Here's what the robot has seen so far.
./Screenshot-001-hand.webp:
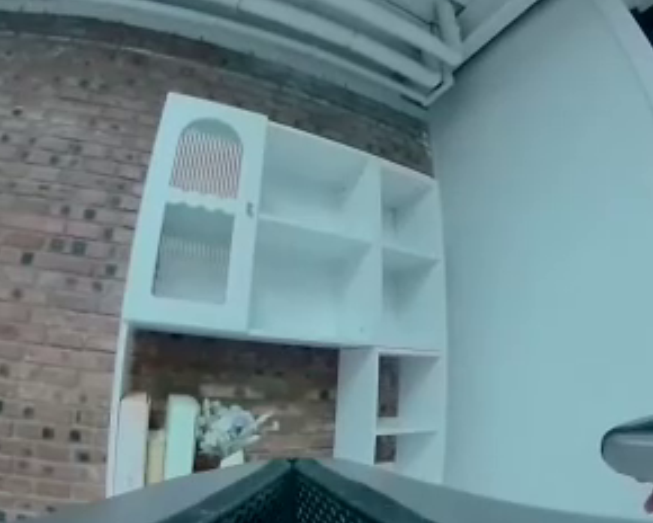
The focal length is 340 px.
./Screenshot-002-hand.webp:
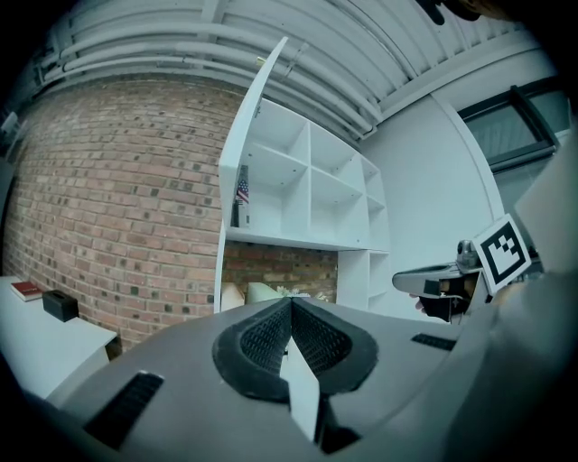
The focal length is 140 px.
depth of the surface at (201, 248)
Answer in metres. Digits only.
0.564
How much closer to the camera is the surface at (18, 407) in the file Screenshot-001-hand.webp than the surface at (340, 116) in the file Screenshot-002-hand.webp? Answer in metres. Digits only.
0.389
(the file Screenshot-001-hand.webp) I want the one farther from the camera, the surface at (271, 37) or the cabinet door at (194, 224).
surface at (271, 37)
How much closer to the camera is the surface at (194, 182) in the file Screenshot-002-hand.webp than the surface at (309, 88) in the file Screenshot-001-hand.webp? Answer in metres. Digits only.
0.963
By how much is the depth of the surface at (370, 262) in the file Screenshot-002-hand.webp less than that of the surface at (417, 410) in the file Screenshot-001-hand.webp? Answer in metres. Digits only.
0.224
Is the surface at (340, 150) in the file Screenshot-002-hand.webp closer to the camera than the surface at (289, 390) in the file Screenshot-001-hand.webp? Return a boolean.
True
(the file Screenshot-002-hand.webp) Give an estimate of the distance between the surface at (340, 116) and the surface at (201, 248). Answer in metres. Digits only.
1.632
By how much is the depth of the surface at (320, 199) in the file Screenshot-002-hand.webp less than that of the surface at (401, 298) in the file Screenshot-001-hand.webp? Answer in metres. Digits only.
0.441
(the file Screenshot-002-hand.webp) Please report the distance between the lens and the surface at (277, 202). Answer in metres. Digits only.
0.715
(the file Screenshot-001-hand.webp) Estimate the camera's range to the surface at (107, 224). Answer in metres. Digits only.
0.976
